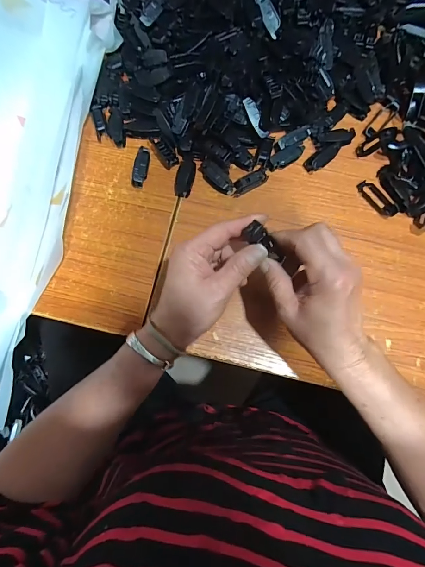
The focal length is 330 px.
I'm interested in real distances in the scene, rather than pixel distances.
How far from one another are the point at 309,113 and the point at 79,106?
28.5 cm

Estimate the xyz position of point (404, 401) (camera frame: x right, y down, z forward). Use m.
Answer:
(0.163, 0.100, 0.279)

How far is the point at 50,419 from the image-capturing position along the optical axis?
29.3 centimetres

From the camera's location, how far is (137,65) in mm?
417

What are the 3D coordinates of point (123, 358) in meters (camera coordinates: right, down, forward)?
(-0.080, 0.068, 0.297)

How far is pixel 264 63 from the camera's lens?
39.1cm

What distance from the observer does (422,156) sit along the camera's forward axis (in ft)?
1.300

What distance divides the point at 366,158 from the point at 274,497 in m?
0.401

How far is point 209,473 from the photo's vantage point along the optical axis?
10.04 inches

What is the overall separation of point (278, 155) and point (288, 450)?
0.335m

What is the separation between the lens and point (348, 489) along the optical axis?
250 mm

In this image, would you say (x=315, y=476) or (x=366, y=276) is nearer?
(x=315, y=476)

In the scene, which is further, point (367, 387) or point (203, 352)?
point (203, 352)

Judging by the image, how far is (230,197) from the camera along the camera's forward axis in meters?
0.413

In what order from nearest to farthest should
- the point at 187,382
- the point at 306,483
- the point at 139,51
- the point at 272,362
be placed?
the point at 306,483
the point at 272,362
the point at 139,51
the point at 187,382

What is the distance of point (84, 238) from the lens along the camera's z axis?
0.406 metres

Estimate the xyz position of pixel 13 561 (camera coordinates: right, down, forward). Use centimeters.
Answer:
(-12.4, 17.3, 20.5)

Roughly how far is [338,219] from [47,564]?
1.385ft

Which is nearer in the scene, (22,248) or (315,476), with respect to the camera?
(315,476)

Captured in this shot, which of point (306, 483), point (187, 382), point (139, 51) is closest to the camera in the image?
point (306, 483)

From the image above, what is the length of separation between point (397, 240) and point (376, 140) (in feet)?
0.446

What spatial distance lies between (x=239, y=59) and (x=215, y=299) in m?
0.294

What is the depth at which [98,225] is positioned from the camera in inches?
16.06
